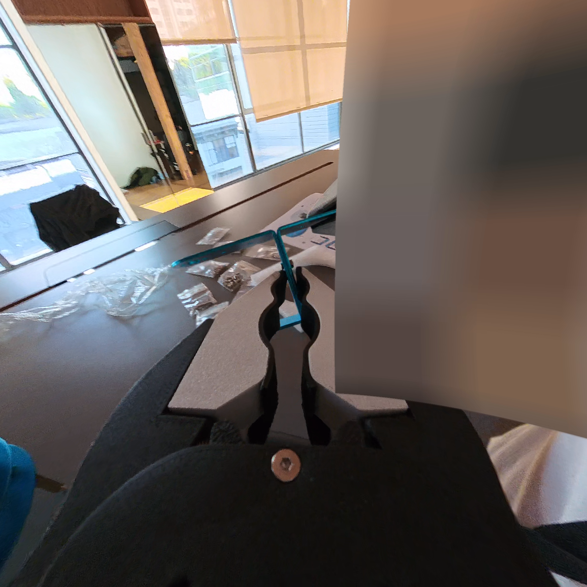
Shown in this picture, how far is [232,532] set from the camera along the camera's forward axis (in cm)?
4.2

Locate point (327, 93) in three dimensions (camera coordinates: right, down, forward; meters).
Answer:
(0.594, -3.526, 4.333)

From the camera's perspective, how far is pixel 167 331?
0.300m

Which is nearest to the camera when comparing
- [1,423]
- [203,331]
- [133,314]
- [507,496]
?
[203,331]

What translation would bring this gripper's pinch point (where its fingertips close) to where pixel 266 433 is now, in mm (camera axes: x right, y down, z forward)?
(-20, 124, 39)

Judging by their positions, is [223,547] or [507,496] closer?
[223,547]

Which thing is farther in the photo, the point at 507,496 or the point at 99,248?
the point at 99,248

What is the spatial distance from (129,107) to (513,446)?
10.673 ft

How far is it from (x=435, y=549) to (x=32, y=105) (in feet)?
12.338

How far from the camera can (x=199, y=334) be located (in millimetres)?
89

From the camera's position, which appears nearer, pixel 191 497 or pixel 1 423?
pixel 191 497

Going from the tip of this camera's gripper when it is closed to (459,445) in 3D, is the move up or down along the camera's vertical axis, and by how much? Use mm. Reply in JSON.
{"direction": "down", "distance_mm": 49}

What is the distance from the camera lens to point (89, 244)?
1.811ft

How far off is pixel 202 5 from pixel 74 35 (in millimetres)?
1585

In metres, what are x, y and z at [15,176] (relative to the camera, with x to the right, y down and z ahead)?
(-2.669, -1.125, 2.364)

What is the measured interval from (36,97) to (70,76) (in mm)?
673

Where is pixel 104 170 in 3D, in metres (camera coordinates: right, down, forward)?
(-1.898, -1.234, 2.476)

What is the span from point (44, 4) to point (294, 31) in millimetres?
2918

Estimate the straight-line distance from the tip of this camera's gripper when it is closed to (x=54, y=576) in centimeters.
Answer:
13.4

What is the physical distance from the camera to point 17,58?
2.125m

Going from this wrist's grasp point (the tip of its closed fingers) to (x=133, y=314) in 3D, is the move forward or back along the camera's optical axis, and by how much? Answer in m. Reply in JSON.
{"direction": "forward", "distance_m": 0.184}

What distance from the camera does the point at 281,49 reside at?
136.94 inches

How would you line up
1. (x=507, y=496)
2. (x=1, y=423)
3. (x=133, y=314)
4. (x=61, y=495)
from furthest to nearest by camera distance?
1. (x=133, y=314)
2. (x=1, y=423)
3. (x=61, y=495)
4. (x=507, y=496)

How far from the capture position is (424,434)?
5.9cm

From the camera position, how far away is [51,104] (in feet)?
7.678

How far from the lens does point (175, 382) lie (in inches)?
2.82

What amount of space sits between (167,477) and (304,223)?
0.124 meters
